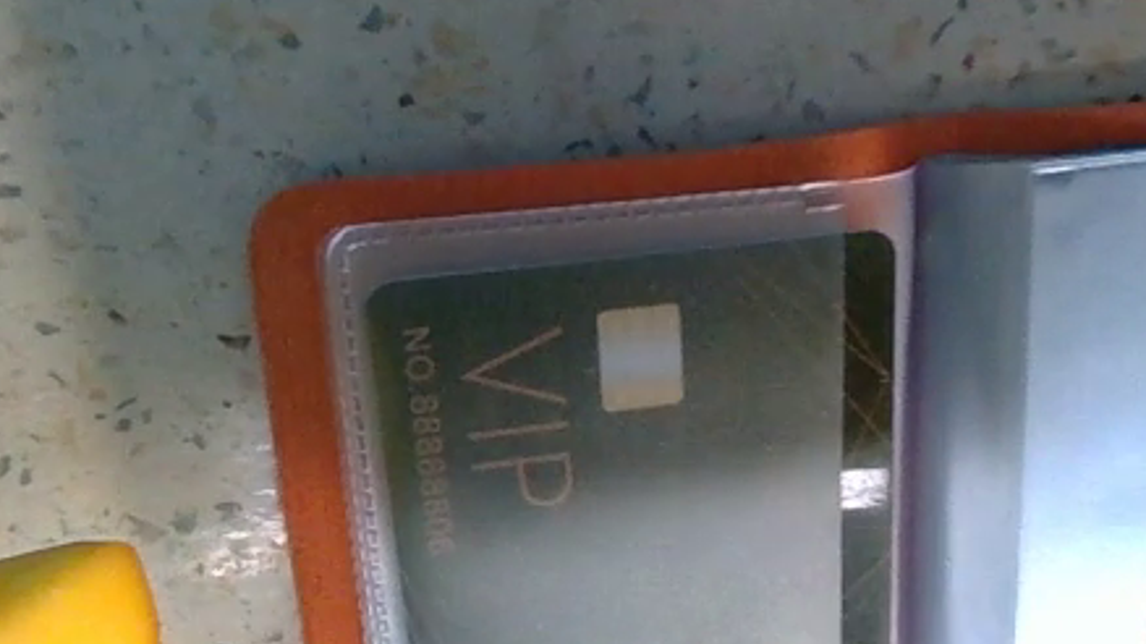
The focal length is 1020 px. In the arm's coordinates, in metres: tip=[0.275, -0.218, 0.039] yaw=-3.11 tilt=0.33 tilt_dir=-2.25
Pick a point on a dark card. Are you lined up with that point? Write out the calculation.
Dark card: at (639, 626)
Spot straight below the gripper: (615, 509)
Error right in the image ≈ 0.003 m
Error up in the image ≈ -0.015 m
Image right, in the arm's axes = (cos(yaw), sin(yaw)) = (cos(-3.11), sin(-3.11)) = (-1.000, -0.032)
Image up, in the arm's axes = (-sin(yaw), cos(yaw)) = (0.032, -1.000)
Move = error right · image right + error up · image up = 0.003 · (-1.000, -0.032) + (-0.015) · (0.032, -1.000) = (-0.003, 0.015) m
Goal = tip + move = (0.275, -0.218) + (-0.003, 0.015) = (0.272, -0.203) m
Distance to move = √((-0.003)² + 0.015²) = 0.015 m
Lined up (within 0.02 m)? 0.015 < 0.02, so yes
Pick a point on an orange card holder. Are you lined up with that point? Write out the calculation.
Orange card holder: at (286, 391)
Spot straight below the gripper: (615, 509)
Error right in the image ≈ -0.035 m
Error up in the image ≈ 0.014 m
Image right, in the arm's axes = (cos(yaw), sin(yaw)) = (cos(-3.11), sin(-3.11)) = (-1.000, -0.032)
Image up, in the arm's axes = (-sin(yaw), cos(yaw)) = (0.032, -1.000)
Move = error right · image right + error up · image up = -0.035 · (-1.000, -0.032) + 0.014 · (0.032, -1.000) = (0.035, -0.013) m
Goal = tip + move = (0.275, -0.218) + (0.035, -0.013) = (0.310, -0.231) m
Distance to move = √(0.035² + (-0.013)²) = 0.037 m
Lined up (within 0.02 m)? 0.037 ≥ 0.02, so no
